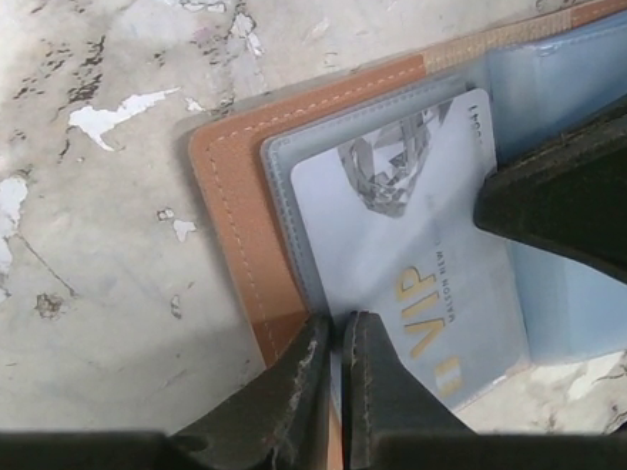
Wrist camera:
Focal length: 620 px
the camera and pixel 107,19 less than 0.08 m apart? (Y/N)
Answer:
N
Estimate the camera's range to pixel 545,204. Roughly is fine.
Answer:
About 0.14 m from the camera.
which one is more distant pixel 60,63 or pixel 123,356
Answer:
pixel 123,356
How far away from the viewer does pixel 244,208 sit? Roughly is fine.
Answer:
It's 0.14 m away.
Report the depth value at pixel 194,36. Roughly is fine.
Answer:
Estimated at 0.13 m.
